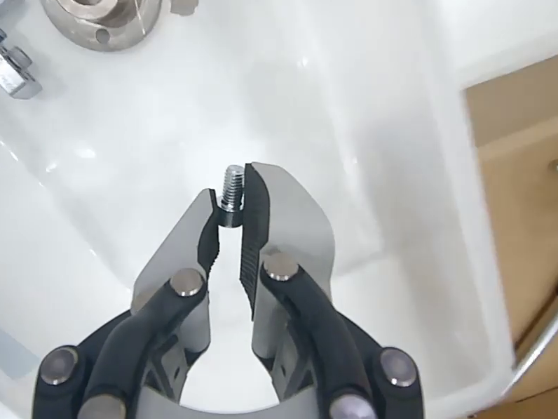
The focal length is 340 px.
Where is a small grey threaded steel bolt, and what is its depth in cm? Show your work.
Location: (232, 186)
Edges: (228, 227), (233, 164)
Size in pixels = √((233 − 228)² + (227 − 164)²) = 63 px
True size ≈ 2.3 cm
Depth = focal length × true size ÷ size in pixels = 340 × 2.3 ÷ 63 = 12.4 cm
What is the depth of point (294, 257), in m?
0.091
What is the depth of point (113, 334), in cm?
7.1
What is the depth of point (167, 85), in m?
0.179
